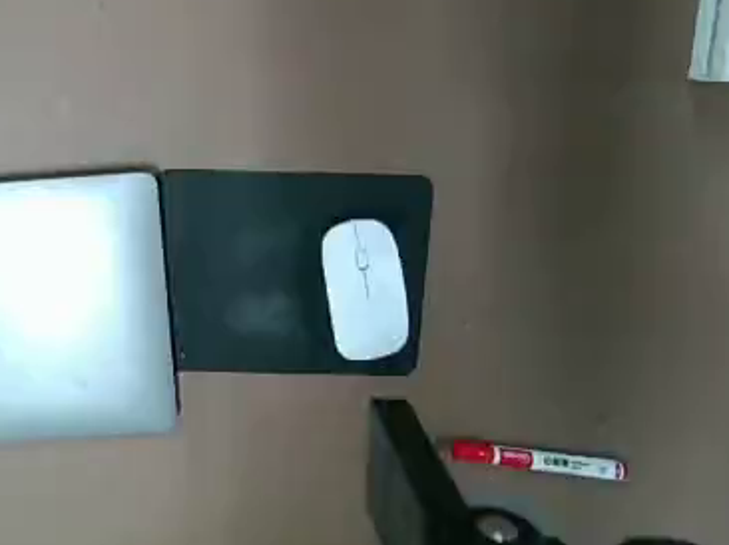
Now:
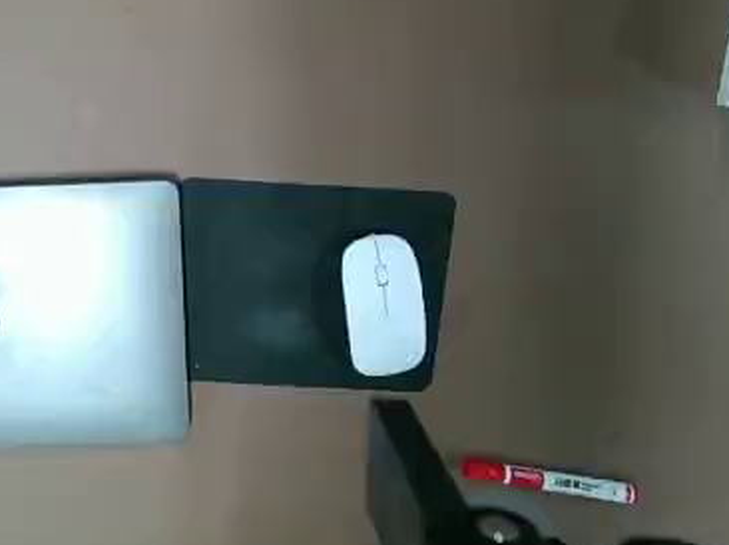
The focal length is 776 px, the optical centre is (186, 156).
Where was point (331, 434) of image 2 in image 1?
[320, 420]
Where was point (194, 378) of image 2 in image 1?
[181, 368]
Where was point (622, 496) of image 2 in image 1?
[611, 473]
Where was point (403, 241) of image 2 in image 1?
[382, 225]
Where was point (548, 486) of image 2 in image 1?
[537, 465]
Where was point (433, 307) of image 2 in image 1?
[414, 290]
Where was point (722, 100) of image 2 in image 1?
[692, 75]
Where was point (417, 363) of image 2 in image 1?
[401, 346]
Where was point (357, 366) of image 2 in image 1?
[341, 351]
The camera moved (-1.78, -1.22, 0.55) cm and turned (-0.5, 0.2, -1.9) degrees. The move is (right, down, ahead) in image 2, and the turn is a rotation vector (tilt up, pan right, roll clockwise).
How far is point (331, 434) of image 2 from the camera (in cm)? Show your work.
Same point in image 1: (320, 420)
Lens distortion: small
Without the rotation = (320, 420) rotated by (0.5, -0.2, 1.9) degrees = (308, 417)
Shift in x = 308 − 331 = -23 px
Pixels from centre = 308 − 186 = 122 px
Depth = (focal length × move right − pixels from centre × move ahead) ÷ shift = (776 × (-1.78) − 122 × 0.55) ÷ (-23) = (-1381.28 − 67.1) ÷ (-23) = -1448.38 ÷ (-23) = 63.0 cm
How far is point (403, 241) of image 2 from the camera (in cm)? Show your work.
Same point in image 1: (382, 225)
Lens distortion: small
Without the rotation = (382, 225) rotated by (0.5, -0.2, 1.9) degrees = (377, 225)
Shift in x = 377 − 403 = -26 px
Pixels from centre = 377 − 186 = 191 px
Depth = (focal length × move right − pixels from centre × move ahead) ÷ shift = (776 × (-1.78) − 191 × 0.55) ÷ (-26) = (-1381.28 − 105.05) ÷ (-26) = -1486.33 ÷ (-26) = 57.2 cm
